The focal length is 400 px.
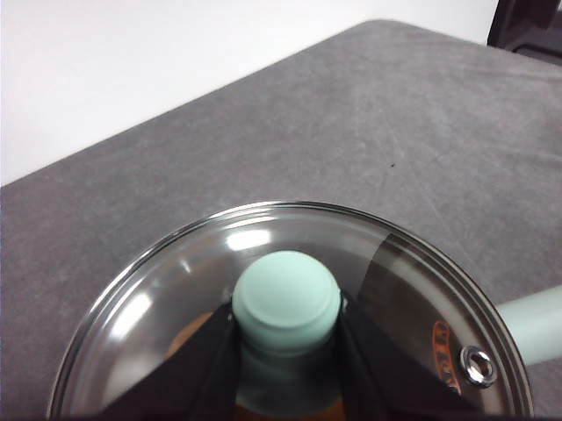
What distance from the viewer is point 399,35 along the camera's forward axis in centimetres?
69.3

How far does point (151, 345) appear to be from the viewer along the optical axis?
0.525 feet

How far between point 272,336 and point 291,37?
61.6 cm

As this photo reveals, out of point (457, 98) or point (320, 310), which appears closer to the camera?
point (320, 310)

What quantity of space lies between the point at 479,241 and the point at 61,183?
431 millimetres

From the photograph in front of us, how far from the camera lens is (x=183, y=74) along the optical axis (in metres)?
0.53

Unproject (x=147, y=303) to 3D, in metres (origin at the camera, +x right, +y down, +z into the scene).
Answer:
(-0.059, 0.039, 0.168)

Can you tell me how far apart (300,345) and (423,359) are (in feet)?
0.24

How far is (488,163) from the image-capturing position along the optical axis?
0.44 metres

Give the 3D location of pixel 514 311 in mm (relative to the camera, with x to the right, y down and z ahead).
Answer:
(102, 46, 181)

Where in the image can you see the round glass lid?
(386, 289)

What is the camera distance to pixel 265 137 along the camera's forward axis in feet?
1.60

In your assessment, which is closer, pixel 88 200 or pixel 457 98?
pixel 88 200

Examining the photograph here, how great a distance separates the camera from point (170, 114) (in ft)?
1.75

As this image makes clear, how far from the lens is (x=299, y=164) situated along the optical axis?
17.71 inches

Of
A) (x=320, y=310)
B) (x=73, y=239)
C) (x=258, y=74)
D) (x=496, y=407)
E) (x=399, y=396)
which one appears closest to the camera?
(x=399, y=396)

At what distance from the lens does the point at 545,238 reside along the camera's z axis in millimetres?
365
